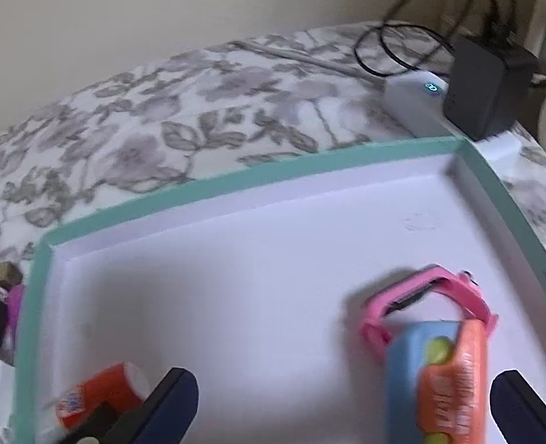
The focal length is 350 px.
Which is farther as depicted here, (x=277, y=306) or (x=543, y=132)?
(x=543, y=132)

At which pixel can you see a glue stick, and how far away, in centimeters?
(97, 394), 14.2 centimeters

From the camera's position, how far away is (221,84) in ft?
1.129

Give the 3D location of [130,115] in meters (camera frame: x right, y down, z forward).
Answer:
(-0.151, -0.113, 0.338)

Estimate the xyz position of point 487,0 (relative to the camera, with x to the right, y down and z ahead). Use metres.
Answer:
(0.312, -0.373, 0.405)

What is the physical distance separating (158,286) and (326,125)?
17.4 centimetres

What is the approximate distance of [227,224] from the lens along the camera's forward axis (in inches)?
8.66

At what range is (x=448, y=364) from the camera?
0.112 m

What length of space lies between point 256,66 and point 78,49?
0.910 ft

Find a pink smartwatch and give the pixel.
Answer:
[421,303]

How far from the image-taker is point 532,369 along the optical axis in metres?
0.132

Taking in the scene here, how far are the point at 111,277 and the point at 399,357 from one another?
178 mm

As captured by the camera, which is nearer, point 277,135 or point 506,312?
point 506,312

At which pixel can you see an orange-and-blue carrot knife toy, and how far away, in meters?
[438, 415], 0.105 meters

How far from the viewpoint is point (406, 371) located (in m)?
0.116

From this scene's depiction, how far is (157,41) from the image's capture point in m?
0.427

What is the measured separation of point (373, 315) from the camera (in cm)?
14.8

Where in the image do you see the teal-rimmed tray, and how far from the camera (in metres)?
[243,176], 0.210 metres

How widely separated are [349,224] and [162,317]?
0.398 feet

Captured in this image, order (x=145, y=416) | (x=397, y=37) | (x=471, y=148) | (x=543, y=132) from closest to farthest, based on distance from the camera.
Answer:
(x=145, y=416), (x=471, y=148), (x=543, y=132), (x=397, y=37)

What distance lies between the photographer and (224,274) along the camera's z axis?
198 millimetres
